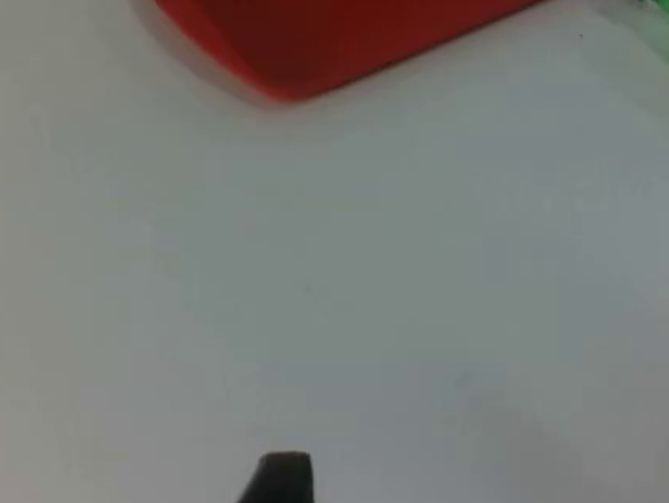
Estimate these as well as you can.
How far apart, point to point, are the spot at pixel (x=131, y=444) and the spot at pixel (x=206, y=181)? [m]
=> Close to 0.173 m.
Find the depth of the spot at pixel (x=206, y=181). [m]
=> Roughly 0.568 m from the viewpoint.
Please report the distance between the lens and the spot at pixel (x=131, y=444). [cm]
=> About 45.8 cm.
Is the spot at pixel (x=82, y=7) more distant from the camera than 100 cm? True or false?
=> False
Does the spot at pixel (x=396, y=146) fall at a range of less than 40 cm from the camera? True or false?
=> False
